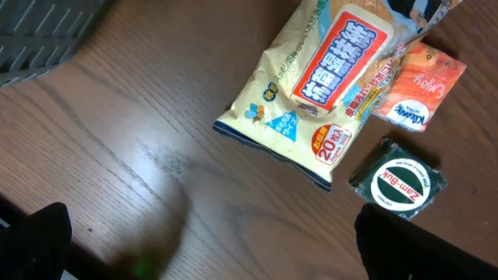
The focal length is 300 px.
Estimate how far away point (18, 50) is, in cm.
20.6
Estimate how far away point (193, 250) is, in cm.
35.0
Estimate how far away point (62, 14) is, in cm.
22.3
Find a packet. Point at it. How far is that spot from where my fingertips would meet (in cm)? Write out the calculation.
Where the fingertips would meet: pixel (206, 221), depth: about 9.5 cm
Packet: pixel (370, 7), depth: about 24.0 cm
Forward = object depth - fingertip depth = 24.0 - 9.5 = 14.5 cm
Right of the fingertips: about 13.3 cm
Down from the fingertips: about -12.3 cm
Distance = sqrt(forward^2 + right^2 + down^2) = sqrt(14.5^2 + 13.3^2 + (-12.3)^2) = 23.2 cm
